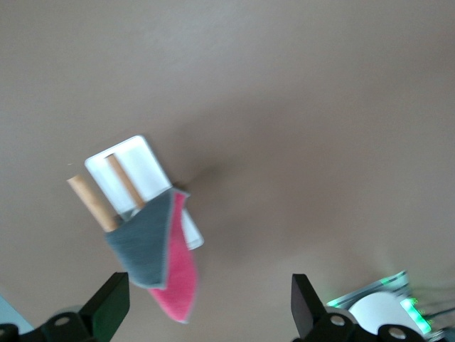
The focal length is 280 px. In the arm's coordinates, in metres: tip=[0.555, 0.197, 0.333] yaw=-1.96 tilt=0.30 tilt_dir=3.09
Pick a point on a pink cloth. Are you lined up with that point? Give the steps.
Pink cloth: at (175, 299)
Going straight down, the gripper lands at: (203, 140)
Gap right in the picture: about -0.053 m
Gap up in the picture: about -0.199 m
Picture right, in the arm's axes = (cos(yaw), sin(yaw)) = (cos(-1.96), sin(-1.96)) = (-0.379, -0.925)
Picture up, in the arm's axes = (-sin(yaw), cos(yaw)) = (0.925, -0.379)
Move = gap right * picture right + gap up * picture up = -0.053 * (-0.379, -0.925) + (-0.199) * (0.925, -0.379) = (-0.164, 0.124) m
Target = tip + move = (0.555, 0.197) + (-0.164, 0.124) = (0.391, 0.321) m
Length of the move = sqrt((-0.164)^2 + 0.124^2) = 0.206 m
Lined up (within 0.02 m)? 0.206 >= 0.02, so no
